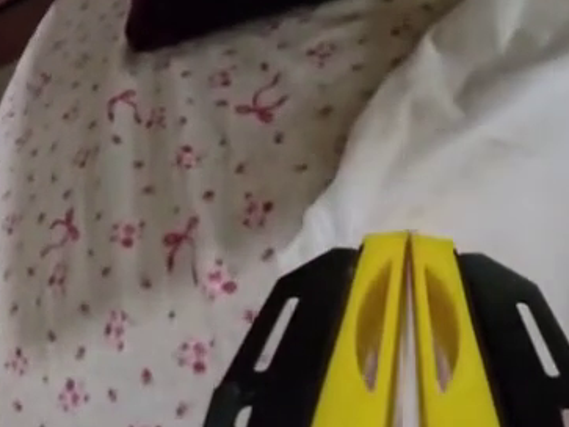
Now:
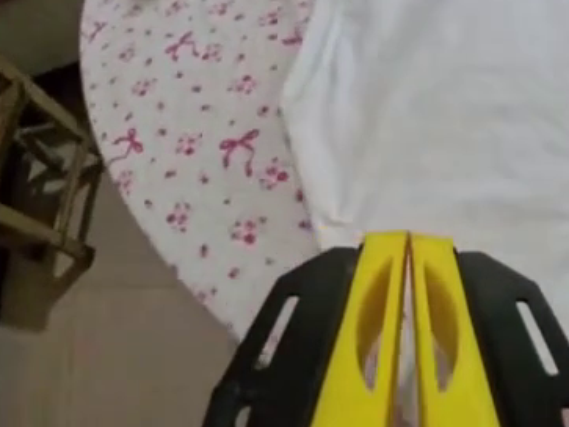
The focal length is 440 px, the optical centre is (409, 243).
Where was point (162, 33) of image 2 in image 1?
out of view
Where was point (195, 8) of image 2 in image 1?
[104, 414]
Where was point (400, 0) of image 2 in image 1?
out of view
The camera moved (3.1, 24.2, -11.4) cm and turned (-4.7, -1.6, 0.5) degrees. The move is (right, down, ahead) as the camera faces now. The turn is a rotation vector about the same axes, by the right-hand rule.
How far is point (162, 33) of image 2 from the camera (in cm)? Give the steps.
Same point in image 1: out of view, so can't triangulate
Depth ~ 28.1 cm
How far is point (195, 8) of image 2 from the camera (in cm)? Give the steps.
Same point in image 1: (104, 414)
Lens distortion: too large to triangulate
Depth ~ 28.5 cm
